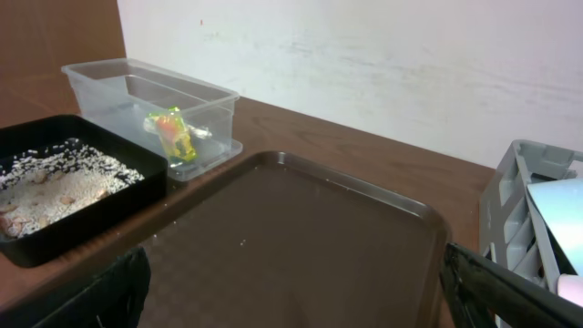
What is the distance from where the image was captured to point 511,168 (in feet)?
1.193

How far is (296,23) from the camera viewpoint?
24.47 inches

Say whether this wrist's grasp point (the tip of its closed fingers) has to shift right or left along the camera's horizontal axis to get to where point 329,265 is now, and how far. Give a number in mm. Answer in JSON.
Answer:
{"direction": "right", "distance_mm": 43}

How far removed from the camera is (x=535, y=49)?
1.458 ft

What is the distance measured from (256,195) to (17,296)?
25.1 cm

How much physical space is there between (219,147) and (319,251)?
242mm

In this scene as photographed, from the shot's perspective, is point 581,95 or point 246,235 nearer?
point 246,235

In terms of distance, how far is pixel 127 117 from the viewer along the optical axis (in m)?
0.441

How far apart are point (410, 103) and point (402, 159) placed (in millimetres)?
116

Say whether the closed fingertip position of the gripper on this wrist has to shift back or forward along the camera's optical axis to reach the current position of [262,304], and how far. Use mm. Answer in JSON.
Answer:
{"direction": "forward", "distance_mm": 169}

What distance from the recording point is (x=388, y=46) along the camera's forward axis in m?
0.548

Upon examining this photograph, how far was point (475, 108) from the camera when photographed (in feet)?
1.681

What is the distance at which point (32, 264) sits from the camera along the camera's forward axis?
11.00 inches

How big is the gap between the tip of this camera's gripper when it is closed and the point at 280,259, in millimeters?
227

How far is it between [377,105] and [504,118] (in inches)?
8.47

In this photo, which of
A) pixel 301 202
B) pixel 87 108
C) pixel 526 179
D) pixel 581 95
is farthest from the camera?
pixel 87 108

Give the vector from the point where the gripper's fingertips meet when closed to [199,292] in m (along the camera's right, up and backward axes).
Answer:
(-0.081, -0.084, -0.175)

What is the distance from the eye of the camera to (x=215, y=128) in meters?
0.448

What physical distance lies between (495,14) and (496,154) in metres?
0.232

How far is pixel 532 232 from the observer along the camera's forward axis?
0.813ft

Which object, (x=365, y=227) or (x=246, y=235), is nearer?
(x=246, y=235)

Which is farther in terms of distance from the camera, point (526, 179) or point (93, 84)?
point (93, 84)

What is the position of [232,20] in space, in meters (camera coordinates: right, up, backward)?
(-0.133, 0.338, -0.700)

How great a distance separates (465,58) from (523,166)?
0.801 ft

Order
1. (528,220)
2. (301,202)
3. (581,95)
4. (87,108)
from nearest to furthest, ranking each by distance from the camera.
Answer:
(528,220)
(301,202)
(581,95)
(87,108)

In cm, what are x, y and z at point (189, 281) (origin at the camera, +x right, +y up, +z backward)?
(-9.4, -11.3, -27.9)

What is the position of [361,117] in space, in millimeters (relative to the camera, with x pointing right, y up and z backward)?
(153, 96, -625)
